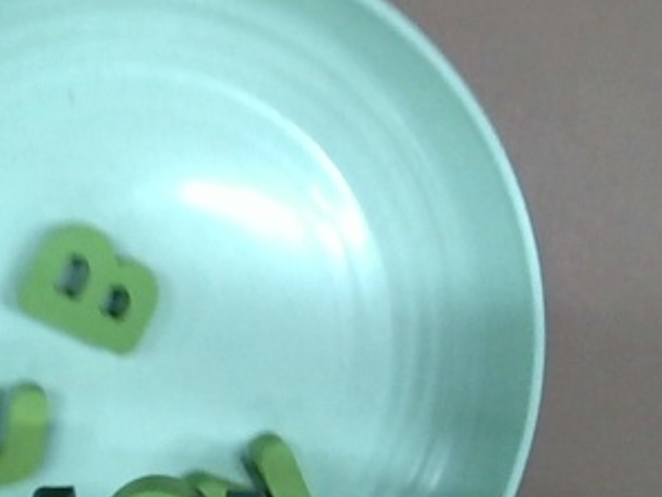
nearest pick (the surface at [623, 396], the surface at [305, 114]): surface at [305, 114]
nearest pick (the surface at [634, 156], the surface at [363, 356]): surface at [363, 356]
